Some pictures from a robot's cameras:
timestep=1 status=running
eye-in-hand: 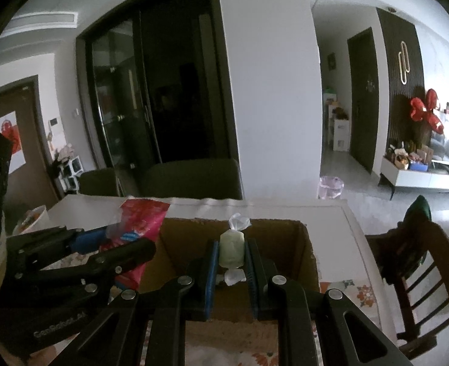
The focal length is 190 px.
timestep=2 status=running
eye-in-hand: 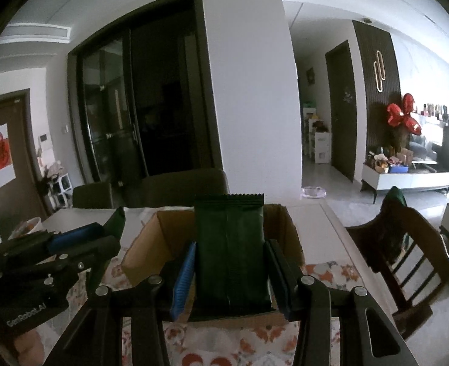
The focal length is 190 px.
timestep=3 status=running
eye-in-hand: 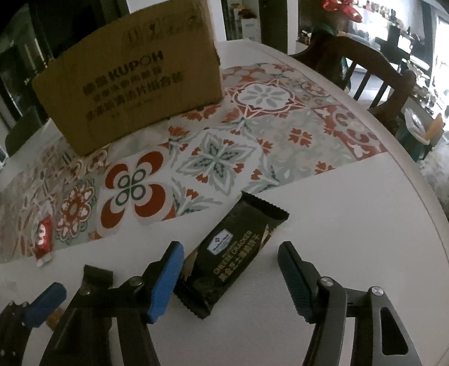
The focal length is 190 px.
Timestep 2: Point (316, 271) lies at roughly 31.8 centimeters from the camera.
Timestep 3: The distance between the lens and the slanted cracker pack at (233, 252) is 11.4 centimeters.
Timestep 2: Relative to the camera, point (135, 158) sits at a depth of 160.8 centimeters.
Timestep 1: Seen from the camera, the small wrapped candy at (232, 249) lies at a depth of 11.3 centimeters.
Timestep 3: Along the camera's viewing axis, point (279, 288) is 10.6 centimeters out.
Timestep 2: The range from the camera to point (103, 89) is 138.6 centimeters.
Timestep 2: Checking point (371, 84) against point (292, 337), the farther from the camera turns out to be point (371, 84).
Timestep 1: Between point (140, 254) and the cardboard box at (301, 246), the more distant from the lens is the cardboard box at (301, 246).
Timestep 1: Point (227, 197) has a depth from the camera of 62.4 centimeters.
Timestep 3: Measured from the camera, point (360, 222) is 12.1 centimeters away.
